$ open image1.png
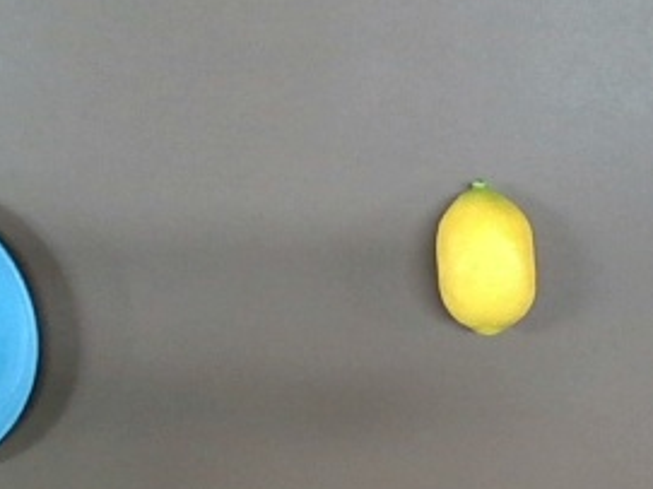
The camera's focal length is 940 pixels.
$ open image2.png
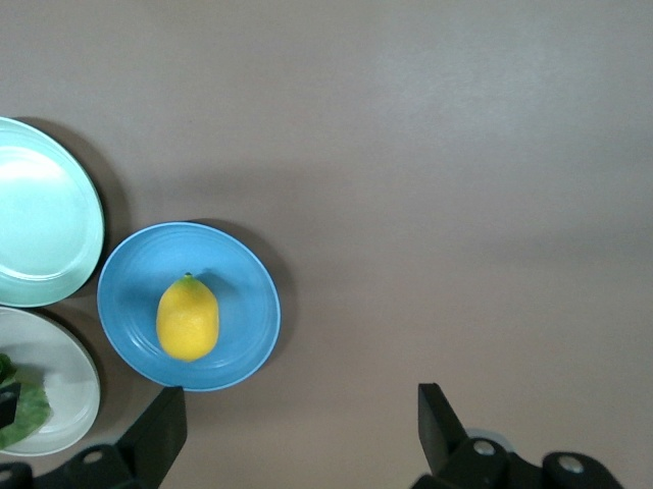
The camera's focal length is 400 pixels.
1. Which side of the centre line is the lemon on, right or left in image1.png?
right
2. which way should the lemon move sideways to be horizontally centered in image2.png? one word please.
right
